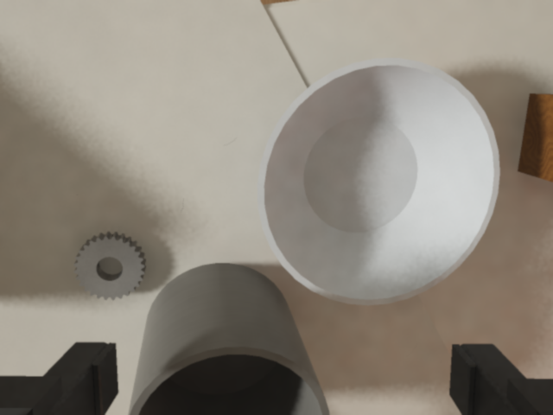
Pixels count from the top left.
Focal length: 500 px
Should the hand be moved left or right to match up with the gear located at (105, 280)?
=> Left.
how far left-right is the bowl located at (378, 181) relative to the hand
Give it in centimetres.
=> Right by 4.9 centimetres.
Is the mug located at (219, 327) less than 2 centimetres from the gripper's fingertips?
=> No.
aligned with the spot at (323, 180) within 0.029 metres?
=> No.
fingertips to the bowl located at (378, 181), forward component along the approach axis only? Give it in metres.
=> 0.104 metres.
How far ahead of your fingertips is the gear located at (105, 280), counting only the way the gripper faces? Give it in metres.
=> 0.082 metres.
